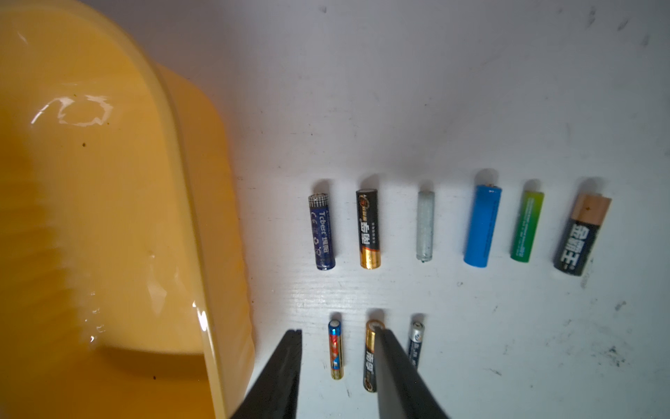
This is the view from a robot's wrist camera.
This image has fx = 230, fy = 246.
The estimated depth of the spot at pixel (182, 299) from the camera is 18 centimetres.
From the lens, the spot at pixel (585, 41) is about 13 centimetres away.
Going straight from the spot at pixel (118, 282) to the spot at pixel (530, 303) covers 31 centimetres.
The spot at pixel (530, 303) lies at roughly 17 centimetres from the camera.
